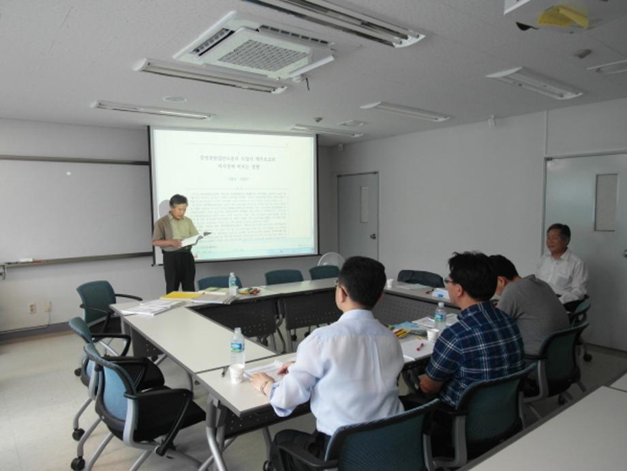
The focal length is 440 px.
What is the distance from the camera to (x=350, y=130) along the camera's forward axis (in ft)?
20.7

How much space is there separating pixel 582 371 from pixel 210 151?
4.91 meters

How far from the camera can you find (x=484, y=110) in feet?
16.3

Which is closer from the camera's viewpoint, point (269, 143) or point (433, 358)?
point (433, 358)

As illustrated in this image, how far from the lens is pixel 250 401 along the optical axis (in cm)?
185

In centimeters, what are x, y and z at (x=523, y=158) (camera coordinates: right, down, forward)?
(253, -93, 527)

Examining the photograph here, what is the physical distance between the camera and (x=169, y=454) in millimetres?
2455

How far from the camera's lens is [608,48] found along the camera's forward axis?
2.97 m

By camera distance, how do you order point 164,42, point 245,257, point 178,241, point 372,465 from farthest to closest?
1. point 245,257
2. point 178,241
3. point 164,42
4. point 372,465

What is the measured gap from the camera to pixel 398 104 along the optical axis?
15.2ft

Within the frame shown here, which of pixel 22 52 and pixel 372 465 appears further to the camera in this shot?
pixel 22 52

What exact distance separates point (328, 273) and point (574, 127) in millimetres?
3183

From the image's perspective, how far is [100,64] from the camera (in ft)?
10.5

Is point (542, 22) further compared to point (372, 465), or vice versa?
point (542, 22)

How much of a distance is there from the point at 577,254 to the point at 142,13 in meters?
4.85

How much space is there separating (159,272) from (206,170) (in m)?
1.60

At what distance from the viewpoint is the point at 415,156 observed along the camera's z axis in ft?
21.5

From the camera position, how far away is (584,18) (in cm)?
210

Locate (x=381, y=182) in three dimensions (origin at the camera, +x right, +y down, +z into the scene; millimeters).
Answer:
(1105, -860, 7117)

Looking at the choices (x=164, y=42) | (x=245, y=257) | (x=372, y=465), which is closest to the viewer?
(x=372, y=465)

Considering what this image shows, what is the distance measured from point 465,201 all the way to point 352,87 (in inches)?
110

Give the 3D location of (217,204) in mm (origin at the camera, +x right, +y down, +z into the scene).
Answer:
(-1315, -426, 6000)

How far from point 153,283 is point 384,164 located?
13.0ft
